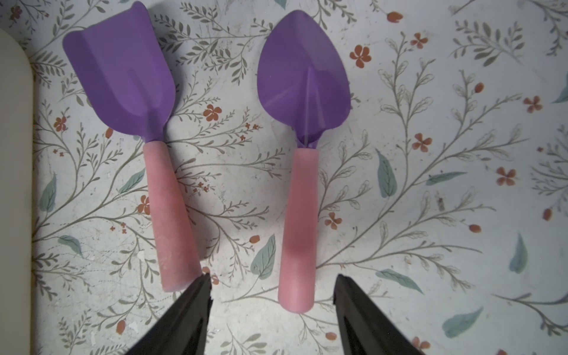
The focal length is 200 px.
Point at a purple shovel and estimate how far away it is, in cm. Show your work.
Location: (113, 52)
Endpoints: (102, 21), (196, 249)
Size in pixels = √((196 − 102)² + (249 − 21)²) = 247 px
Real size ≈ 18.3 cm
Distance = focal length × real size / size in pixels = 200 × 18.3 / 247 = 14.8 cm
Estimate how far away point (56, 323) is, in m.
0.17
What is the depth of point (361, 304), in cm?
7.8
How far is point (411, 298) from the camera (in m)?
0.15
